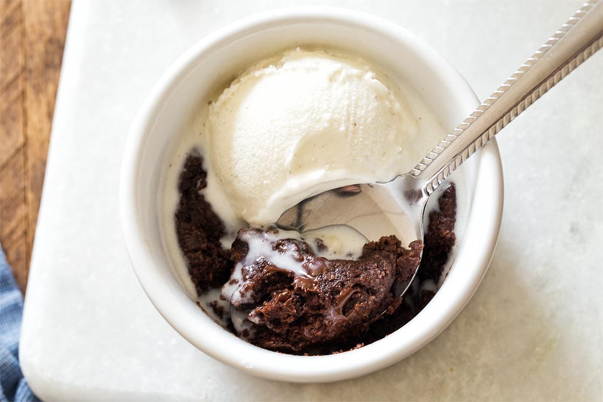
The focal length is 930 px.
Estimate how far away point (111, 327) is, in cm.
26.1
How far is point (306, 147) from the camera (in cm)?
23.5
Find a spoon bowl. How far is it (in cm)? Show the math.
Location: (366, 213)
Edge pixels: (288, 209), (422, 214)
Size in pixels = √((422 - 288)² + (214 - 209)²) = 134 px
Physical size ≈ 3.5 cm
Distance = focal length · physical size / size in pixels = 930 · 3.5 / 134 = 24.3 cm
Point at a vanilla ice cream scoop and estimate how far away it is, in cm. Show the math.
Location: (306, 131)
Edge pixels: (210, 155), (408, 106)
Size in pixels = √((408 - 210)² + (155 - 106)²) = 204 px
Physical size ≈ 5.2 cm
Distance = focal length · physical size / size in pixels = 930 · 5.2 / 204 = 23.7 cm
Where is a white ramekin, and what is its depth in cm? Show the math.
Location: (219, 73)
Edge pixels: (129, 136), (496, 230)
Size in pixels = √((496 - 129)² + (230 - 136)²) = 379 px
Physical size ≈ 9.4 cm
Distance = focal length · physical size / size in pixels = 930 · 9.4 / 379 = 23.1 cm
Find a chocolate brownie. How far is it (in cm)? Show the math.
Location: (325, 285)
Edge pixels: (185, 256), (433, 294)
Size in pixels = √((433 - 185)² + (294 - 256)²) = 251 px
Physical size ≈ 6.3 cm
Distance = focal length · physical size / size in pixels = 930 · 6.3 / 251 = 23.3 cm
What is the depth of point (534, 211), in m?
0.258
